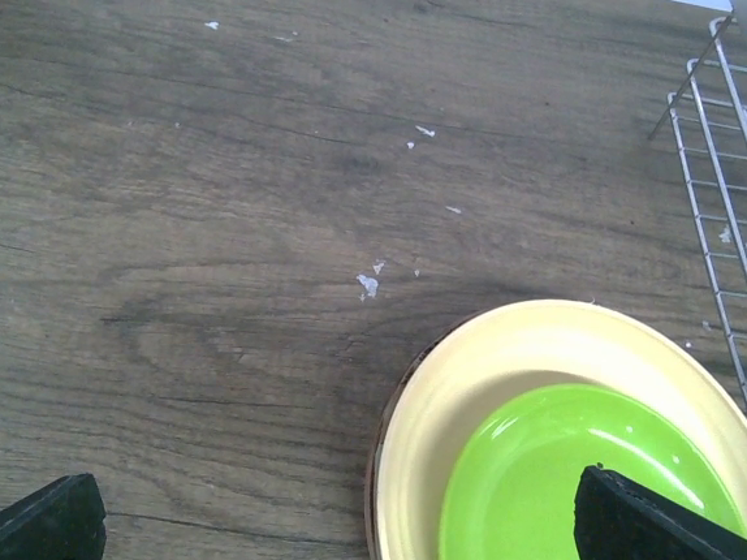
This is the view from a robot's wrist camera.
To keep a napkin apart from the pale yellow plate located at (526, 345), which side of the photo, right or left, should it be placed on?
left
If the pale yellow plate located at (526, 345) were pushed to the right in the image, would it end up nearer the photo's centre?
no
